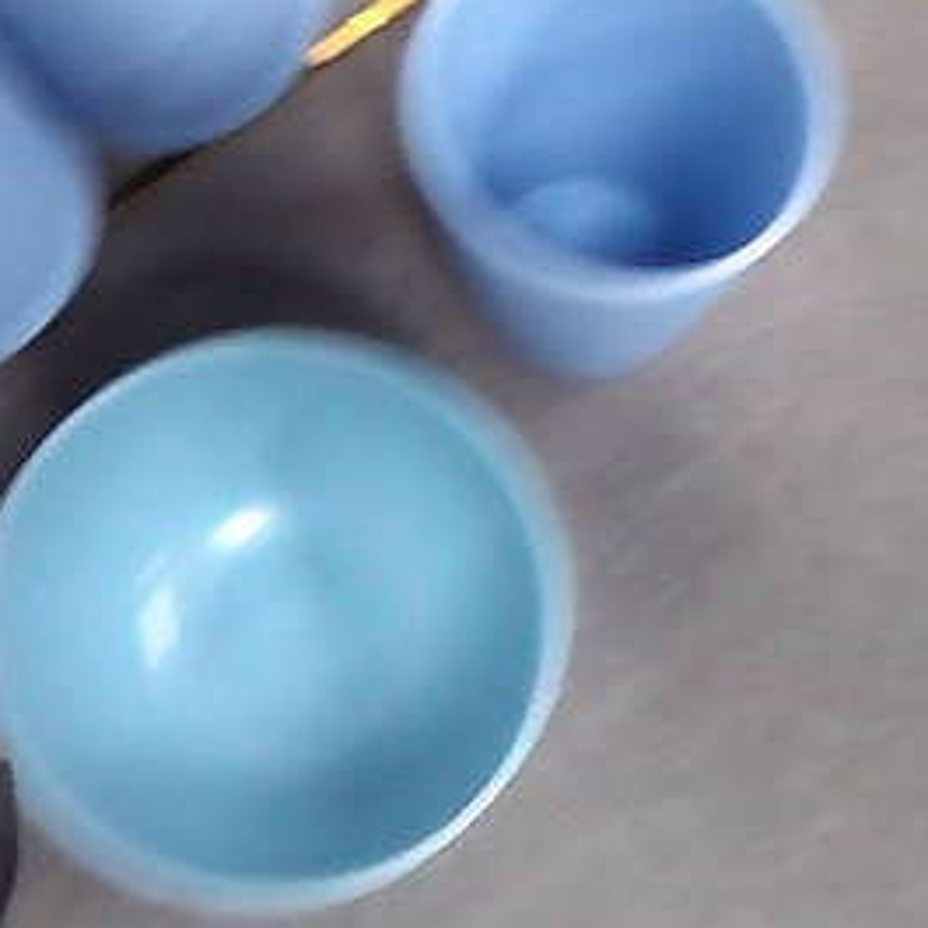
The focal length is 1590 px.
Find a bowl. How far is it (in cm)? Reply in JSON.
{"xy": [274, 597], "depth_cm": 37.7}
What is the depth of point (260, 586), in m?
0.377
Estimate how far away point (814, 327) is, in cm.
41.6
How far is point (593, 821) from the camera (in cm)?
37.8
